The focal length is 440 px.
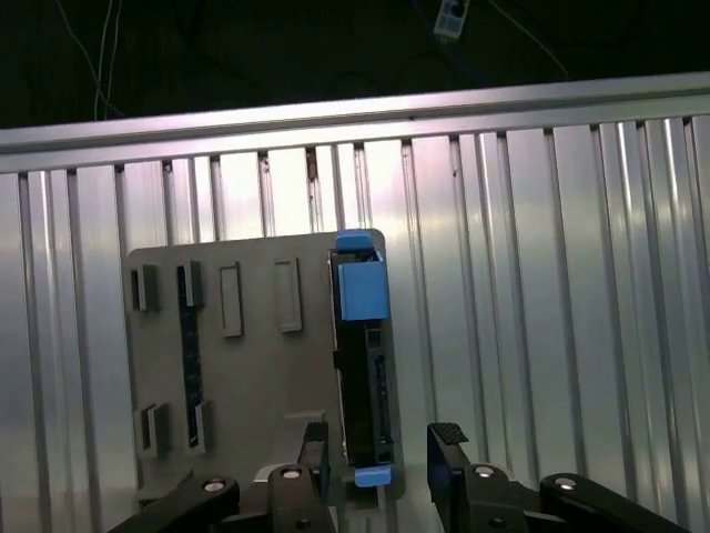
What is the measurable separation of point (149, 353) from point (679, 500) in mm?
449

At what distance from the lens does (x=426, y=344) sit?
0.364 meters

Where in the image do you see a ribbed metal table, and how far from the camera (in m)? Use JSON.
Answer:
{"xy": [555, 278], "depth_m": 0.364}

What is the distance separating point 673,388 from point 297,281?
32.3cm

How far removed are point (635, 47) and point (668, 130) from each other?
3.699 feet

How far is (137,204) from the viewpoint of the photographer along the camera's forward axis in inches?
14.27

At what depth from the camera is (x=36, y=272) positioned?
36.0cm

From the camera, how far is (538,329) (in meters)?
0.363

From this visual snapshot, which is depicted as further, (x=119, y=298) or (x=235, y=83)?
(x=235, y=83)

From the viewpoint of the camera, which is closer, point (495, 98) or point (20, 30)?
point (495, 98)

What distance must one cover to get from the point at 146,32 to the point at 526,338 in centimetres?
133.4

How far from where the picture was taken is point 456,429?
0.149m

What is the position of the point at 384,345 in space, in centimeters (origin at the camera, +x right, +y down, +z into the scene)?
(1.5, 3.5, 20.6)

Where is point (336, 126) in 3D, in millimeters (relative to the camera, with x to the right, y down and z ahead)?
(-13, -122, 369)

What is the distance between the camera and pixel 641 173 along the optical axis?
370 mm

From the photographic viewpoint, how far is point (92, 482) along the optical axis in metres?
0.356

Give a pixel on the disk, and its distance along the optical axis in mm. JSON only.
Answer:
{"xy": [363, 365], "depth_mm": 205}

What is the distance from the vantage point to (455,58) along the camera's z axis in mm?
1216
